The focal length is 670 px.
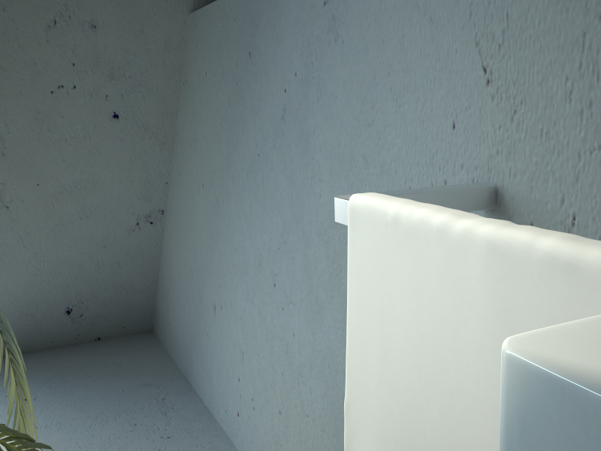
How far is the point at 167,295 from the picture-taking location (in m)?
2.58

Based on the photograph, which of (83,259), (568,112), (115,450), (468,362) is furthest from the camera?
(83,259)

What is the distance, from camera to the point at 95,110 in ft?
6.64

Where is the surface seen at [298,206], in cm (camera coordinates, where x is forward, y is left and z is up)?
(133, 0, 4)

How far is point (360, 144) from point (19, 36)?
1157 mm

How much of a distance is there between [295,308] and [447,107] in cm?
67

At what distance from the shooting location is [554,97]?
688 millimetres

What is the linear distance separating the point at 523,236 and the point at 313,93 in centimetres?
80

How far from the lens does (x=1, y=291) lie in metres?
2.44

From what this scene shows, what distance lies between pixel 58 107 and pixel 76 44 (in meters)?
0.22

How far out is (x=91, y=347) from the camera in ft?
9.09

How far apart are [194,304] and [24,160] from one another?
694mm

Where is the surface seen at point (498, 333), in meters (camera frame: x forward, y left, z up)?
(0.50, -0.15, -0.08)

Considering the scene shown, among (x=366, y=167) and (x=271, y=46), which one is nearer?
(x=366, y=167)

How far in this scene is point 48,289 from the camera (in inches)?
99.3

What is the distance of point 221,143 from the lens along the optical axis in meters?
1.75

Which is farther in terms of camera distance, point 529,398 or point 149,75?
point 149,75

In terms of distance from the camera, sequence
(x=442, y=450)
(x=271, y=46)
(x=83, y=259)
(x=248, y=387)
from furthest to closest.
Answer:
(x=83, y=259) → (x=248, y=387) → (x=271, y=46) → (x=442, y=450)

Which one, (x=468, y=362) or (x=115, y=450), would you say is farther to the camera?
(x=115, y=450)

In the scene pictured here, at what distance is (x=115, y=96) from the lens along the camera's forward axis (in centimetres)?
202

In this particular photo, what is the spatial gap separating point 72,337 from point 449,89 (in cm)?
233

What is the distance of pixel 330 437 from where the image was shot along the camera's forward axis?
51.5 inches

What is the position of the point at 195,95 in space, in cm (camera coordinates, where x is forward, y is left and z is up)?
(193, 30, 38)
